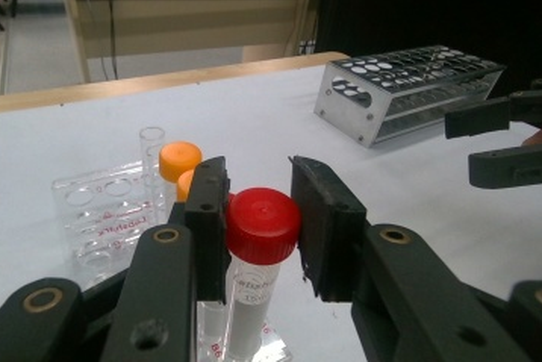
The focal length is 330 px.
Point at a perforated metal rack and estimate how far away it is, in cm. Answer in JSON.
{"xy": [389, 93], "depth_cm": 35.8}
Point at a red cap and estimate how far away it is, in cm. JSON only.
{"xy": [262, 214], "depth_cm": 9.8}
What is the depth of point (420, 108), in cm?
40.3
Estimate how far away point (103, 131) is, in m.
0.39
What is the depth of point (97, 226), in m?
0.19
